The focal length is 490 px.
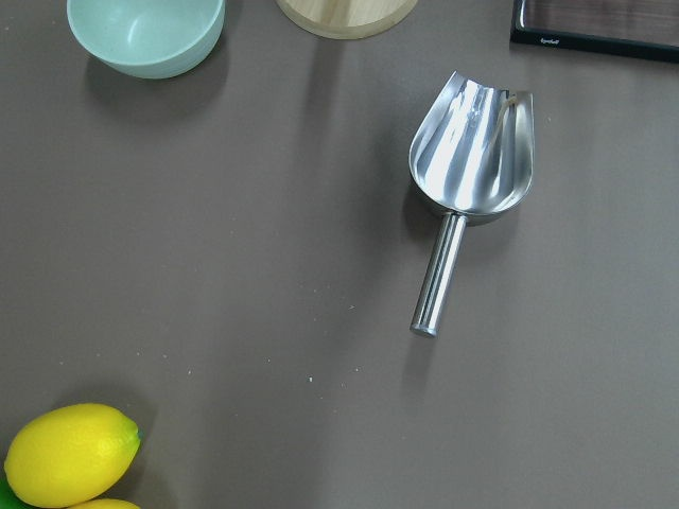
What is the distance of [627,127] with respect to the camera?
1.400 feet

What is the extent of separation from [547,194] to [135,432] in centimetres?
37.8

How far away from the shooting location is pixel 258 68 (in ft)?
1.495

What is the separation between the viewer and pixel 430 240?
41.1 centimetres

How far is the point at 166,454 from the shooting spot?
1.250 feet

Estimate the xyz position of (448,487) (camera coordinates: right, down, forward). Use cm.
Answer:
(8.0, 17.6, 36.7)

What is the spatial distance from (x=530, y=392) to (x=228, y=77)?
37.7 cm

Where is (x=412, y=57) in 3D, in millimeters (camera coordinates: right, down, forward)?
(66, -180, 452)

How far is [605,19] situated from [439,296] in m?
0.305

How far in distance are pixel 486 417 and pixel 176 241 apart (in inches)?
11.43

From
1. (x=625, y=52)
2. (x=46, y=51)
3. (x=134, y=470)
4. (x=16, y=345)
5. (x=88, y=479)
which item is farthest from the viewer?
(x=46, y=51)

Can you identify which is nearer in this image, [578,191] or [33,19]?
[578,191]

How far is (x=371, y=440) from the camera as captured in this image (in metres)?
0.377

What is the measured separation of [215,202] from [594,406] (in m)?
0.348

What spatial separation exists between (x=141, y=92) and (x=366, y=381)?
33.0 centimetres

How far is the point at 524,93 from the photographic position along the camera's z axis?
0.410 meters

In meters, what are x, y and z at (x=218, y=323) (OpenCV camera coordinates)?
(-0.101, 0.058, 0.402)

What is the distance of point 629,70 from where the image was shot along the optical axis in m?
0.439

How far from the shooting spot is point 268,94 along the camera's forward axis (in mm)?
449

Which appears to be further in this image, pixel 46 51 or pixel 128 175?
pixel 46 51

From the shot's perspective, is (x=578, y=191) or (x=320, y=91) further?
(x=320, y=91)

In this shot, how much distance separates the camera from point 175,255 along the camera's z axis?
41.8 cm

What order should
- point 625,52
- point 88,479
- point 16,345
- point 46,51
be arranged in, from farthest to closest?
point 46,51 > point 625,52 > point 16,345 > point 88,479
